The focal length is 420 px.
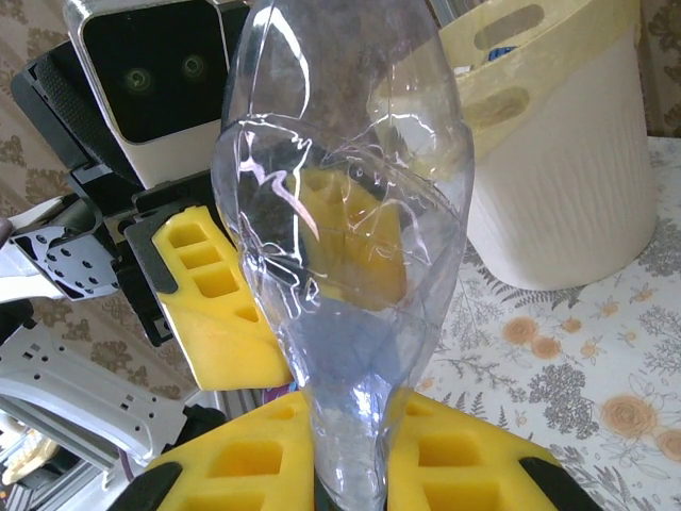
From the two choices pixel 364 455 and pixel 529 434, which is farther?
pixel 529 434

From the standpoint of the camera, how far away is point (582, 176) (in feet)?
1.341

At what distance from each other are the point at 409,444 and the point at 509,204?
0.417m

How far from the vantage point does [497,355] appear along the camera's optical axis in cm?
49.3

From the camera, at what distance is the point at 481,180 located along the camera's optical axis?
0.427 m

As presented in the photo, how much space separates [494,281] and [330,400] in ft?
1.837

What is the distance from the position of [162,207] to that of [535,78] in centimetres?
33.1

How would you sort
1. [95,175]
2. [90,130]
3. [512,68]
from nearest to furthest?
[90,130] → [95,175] → [512,68]

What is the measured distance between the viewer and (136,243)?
129 millimetres

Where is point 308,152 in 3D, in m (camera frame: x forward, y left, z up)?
(0.074, 0.006, 0.018)

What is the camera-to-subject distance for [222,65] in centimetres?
14.5

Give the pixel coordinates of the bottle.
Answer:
(341,213)

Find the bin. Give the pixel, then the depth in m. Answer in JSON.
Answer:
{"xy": [564, 181], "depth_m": 0.411}

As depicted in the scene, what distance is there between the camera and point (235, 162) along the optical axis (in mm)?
76

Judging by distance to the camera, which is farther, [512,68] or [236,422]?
[512,68]

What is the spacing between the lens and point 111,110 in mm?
135

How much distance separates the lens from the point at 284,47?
76 millimetres

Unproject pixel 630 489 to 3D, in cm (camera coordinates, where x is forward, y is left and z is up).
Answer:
(33.1, -23.1, -18.8)
